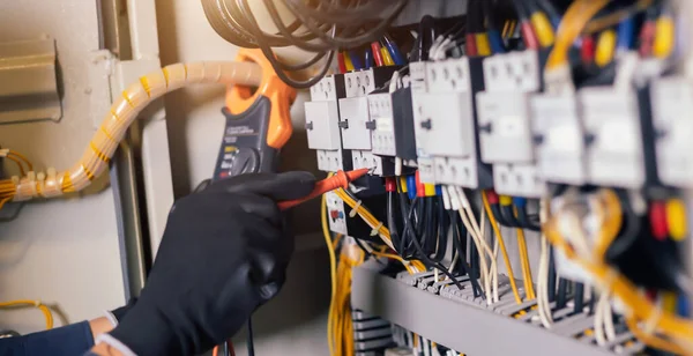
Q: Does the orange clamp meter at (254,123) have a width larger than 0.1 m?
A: No.
